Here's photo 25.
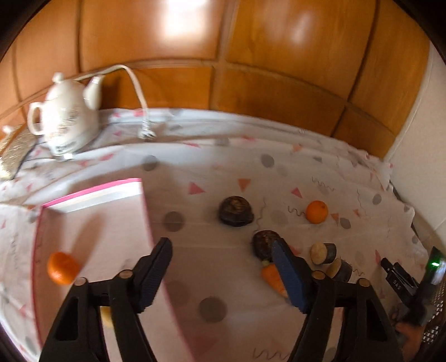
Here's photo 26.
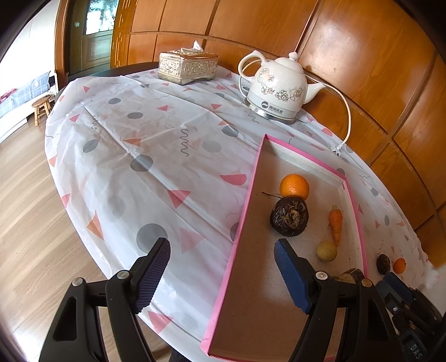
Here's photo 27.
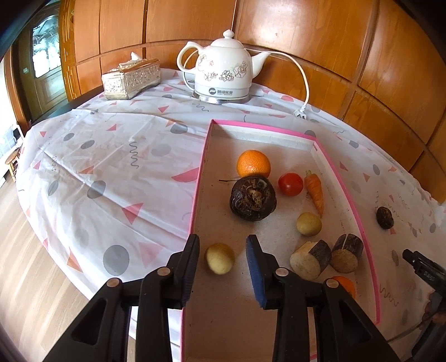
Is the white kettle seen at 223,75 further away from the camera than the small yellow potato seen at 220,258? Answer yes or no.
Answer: yes
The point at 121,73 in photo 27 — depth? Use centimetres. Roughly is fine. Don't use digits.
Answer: thirty-one centimetres
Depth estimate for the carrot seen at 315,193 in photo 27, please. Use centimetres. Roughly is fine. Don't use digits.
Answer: nineteen centimetres
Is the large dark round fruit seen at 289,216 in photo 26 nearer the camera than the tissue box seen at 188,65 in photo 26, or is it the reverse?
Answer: the large dark round fruit
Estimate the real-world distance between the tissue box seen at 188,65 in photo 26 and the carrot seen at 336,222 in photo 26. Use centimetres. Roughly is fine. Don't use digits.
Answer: fifty centimetres
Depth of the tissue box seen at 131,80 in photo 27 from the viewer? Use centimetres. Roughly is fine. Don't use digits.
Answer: thirty-four centimetres
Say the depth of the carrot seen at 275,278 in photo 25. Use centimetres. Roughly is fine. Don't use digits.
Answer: seventeen centimetres
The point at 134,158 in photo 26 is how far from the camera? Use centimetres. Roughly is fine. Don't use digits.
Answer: twenty centimetres
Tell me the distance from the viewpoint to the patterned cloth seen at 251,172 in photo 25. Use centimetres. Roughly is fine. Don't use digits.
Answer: thirty centimetres
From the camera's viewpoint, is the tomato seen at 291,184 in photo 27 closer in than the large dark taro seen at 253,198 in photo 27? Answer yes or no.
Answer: no
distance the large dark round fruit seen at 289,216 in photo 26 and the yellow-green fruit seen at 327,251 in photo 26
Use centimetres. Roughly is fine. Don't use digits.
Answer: seven centimetres
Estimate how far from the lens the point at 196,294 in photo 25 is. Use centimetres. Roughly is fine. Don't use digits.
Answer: sixteen centimetres
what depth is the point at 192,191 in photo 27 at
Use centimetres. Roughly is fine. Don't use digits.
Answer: nineteen centimetres
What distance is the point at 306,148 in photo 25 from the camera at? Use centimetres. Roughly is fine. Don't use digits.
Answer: thirty-three centimetres
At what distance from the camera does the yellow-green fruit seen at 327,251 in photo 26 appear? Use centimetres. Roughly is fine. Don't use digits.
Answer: sixteen centimetres
